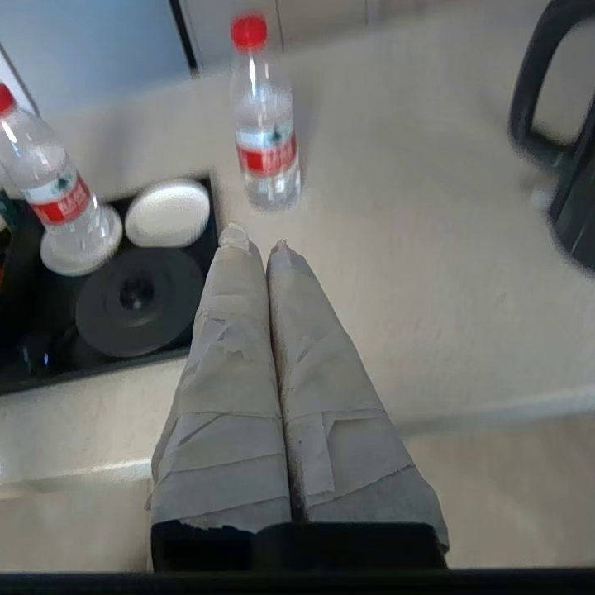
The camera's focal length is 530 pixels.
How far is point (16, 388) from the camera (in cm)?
51.8
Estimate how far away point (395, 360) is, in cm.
45.5
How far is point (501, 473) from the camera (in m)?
1.11
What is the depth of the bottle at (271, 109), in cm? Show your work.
Physical size ~ 5.6 cm
Endpoints: (233, 113), (292, 107)
Apparent size = sqrt((292 - 233)**2 + (113 - 107)**2) = 59 px
Distance from the camera = focal length * physical size / apparent size = 530 * 5.6 / 59 = 50.3 cm
